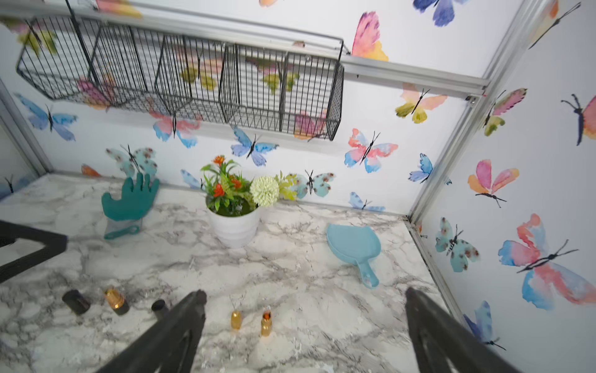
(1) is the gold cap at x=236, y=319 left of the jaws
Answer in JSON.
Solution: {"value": true}
